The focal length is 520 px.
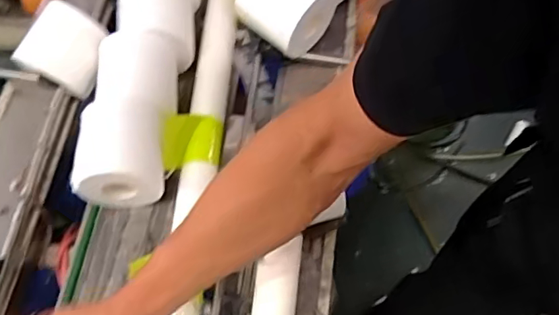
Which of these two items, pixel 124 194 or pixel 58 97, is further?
pixel 58 97

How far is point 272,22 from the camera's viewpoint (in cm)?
71.0

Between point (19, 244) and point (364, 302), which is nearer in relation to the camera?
point (19, 244)

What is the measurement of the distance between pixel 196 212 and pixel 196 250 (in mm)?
33

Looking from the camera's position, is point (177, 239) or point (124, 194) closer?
point (177, 239)

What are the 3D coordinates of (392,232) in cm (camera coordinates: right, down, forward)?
(30.9, 20.8, 142.3)

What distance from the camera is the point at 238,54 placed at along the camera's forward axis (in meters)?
0.784

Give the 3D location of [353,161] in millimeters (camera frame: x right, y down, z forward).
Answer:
(58, 3, 407)

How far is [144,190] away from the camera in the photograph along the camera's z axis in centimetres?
64.6

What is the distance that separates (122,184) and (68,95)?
203mm

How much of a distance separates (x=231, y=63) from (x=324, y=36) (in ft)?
0.500

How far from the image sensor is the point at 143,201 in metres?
0.665

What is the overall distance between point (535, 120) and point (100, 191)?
49.5cm

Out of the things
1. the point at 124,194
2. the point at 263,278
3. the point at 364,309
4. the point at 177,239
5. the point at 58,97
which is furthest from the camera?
the point at 364,309

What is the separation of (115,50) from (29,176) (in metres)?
0.194

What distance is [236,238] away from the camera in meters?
0.447

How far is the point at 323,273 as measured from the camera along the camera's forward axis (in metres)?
0.635

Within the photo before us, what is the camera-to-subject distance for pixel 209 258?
17.80 inches

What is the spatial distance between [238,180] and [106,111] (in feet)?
0.848

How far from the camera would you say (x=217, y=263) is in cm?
45.4

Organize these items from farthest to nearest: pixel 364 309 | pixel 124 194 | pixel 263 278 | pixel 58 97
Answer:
pixel 364 309
pixel 58 97
pixel 124 194
pixel 263 278

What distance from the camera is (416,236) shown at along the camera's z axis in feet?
4.688

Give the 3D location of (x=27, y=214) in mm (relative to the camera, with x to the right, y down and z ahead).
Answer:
(-323, 73, 648)
